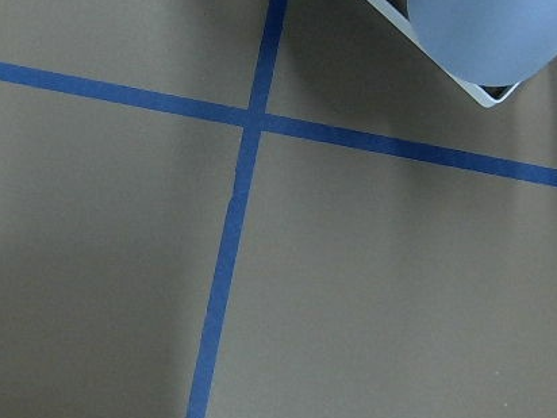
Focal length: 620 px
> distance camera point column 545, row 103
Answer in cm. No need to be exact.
36
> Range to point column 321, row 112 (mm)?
349
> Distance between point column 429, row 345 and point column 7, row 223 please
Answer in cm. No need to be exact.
24
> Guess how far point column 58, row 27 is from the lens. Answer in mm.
344
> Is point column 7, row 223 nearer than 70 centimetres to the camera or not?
yes
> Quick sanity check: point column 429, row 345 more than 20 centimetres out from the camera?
yes
